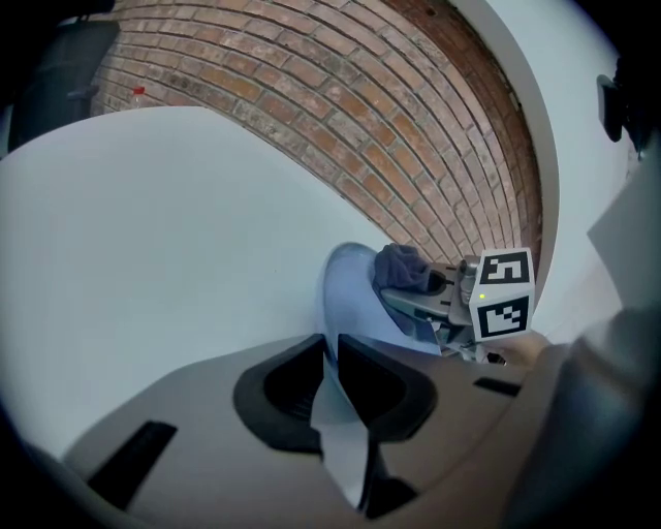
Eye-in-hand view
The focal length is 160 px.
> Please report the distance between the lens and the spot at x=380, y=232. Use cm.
51.8 centimetres
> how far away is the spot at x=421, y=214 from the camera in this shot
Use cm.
47.7 centimetres
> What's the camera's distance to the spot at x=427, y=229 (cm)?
51.3 centimetres
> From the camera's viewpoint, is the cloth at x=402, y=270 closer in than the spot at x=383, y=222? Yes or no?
yes
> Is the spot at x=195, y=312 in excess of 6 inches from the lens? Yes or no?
no
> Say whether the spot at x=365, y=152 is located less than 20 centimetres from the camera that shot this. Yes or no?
no
